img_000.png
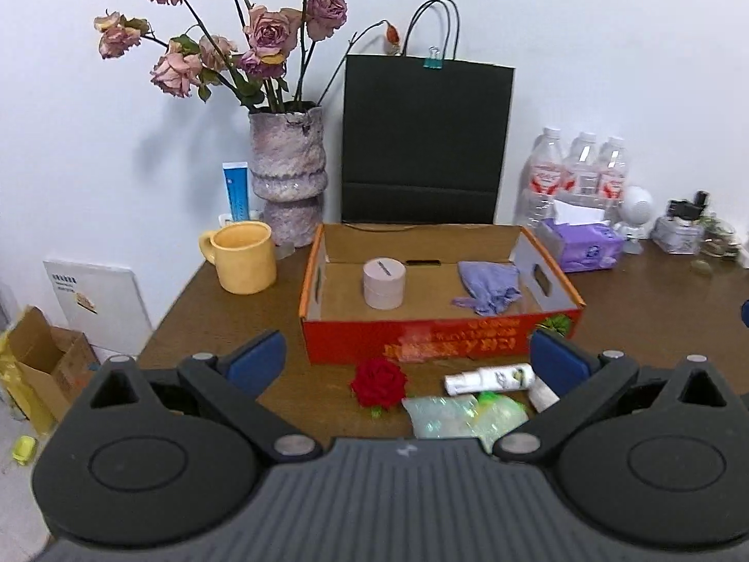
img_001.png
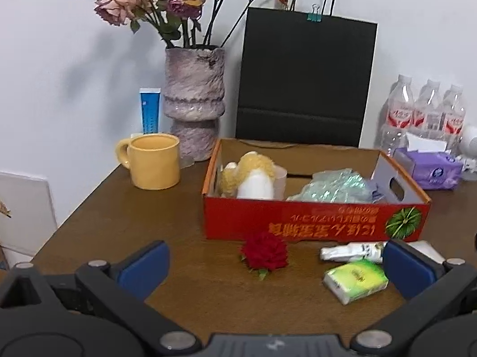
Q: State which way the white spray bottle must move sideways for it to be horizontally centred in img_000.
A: left
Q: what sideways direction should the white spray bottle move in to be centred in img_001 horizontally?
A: left
